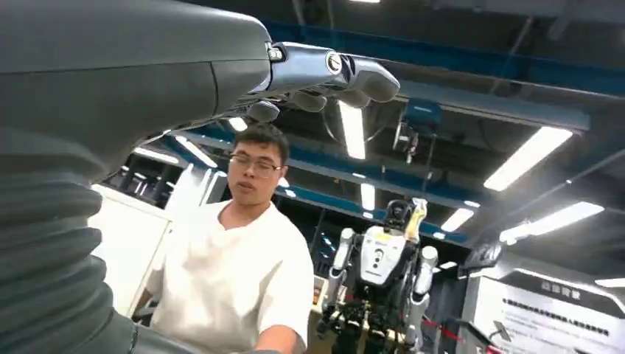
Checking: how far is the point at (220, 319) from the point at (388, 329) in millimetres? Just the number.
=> 1436
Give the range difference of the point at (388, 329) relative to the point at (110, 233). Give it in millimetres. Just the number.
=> 1371
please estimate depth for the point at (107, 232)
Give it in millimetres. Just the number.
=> 577
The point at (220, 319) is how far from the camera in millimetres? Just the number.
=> 827
